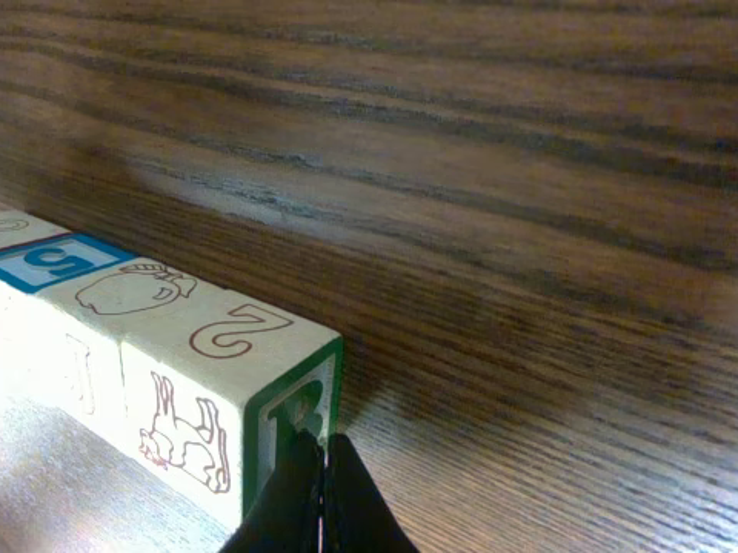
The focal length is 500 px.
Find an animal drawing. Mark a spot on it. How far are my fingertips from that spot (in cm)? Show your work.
Where the fingertips would meet: pixel (317, 458), depth ≈ 9.5 cm
Animal drawing: pixel (143, 286), depth ≈ 11.4 cm
Forward = object depth - fingertip depth = 11.4 - 9.5 = 1.9 cm
Right of the fingertips ≈ -4.0 cm
Down from the fingertips ≈ -3.2 cm
Distance = sqrt(forward^2 + right^2 + down^2) = sqrt(1.9^2 + (-4.0)^2 + (-3.2)^2) = 5.5 cm
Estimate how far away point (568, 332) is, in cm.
7.5
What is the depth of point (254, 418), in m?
0.08
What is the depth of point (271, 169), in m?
0.10
